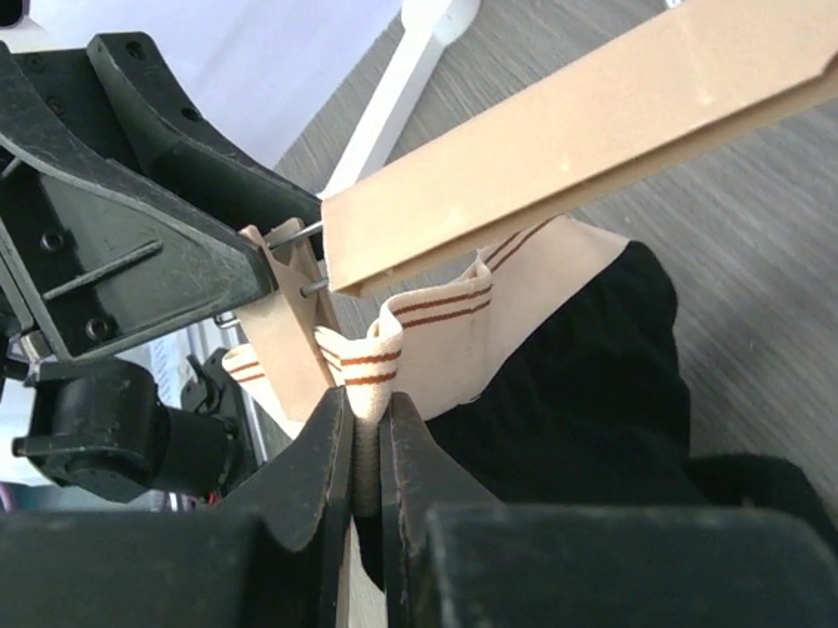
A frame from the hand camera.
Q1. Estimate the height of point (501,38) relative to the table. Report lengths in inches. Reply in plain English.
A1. It's 0.0 inches up.

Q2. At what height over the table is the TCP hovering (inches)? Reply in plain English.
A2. The drop is 7.4 inches.

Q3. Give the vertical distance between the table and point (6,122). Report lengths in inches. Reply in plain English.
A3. It's 10.3 inches up.

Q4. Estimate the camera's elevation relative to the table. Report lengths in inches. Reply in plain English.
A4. It's 11.4 inches up.

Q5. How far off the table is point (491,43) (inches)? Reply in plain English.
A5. It's 0.0 inches up.

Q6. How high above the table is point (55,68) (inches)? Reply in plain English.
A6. It's 9.9 inches up.

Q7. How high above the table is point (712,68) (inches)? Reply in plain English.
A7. Its height is 7.5 inches.

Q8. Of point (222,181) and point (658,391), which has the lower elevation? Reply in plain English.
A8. Point (658,391) is lower.

